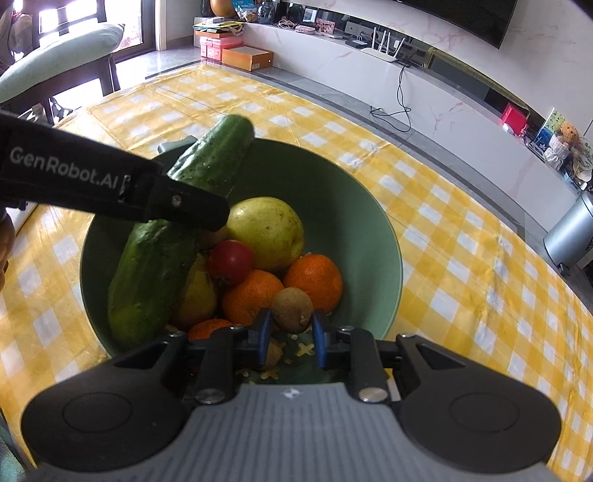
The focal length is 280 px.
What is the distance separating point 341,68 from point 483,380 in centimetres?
176.2

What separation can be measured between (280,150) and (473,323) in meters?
0.252

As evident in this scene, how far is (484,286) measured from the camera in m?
0.266

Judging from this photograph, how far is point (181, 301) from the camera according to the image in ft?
0.524

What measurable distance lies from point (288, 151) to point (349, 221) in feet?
0.246

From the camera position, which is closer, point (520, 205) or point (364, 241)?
point (364, 241)

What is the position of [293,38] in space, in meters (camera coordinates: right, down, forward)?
(0.008, -1.375, 1.418)

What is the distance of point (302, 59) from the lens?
4.905 feet

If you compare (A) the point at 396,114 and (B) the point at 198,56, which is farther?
(B) the point at 198,56

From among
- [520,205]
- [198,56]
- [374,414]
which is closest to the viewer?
[374,414]

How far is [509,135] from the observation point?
1.023 meters

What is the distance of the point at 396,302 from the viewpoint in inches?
5.66

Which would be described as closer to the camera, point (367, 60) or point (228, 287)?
point (228, 287)

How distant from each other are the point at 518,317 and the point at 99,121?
2.237 ft

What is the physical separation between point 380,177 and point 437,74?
1.552 m

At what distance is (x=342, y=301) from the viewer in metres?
0.207

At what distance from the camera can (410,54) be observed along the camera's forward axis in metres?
1.261

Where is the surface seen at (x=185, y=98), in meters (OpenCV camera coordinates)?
(-0.186, -0.264, 0.408)

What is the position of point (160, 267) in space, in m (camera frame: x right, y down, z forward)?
(-0.064, 0.008, 0.124)

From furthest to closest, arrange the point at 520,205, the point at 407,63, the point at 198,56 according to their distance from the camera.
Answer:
the point at 198,56, the point at 407,63, the point at 520,205

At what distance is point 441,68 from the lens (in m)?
1.248

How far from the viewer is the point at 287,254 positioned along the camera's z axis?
0.197m

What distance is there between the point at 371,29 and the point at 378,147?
1.595m
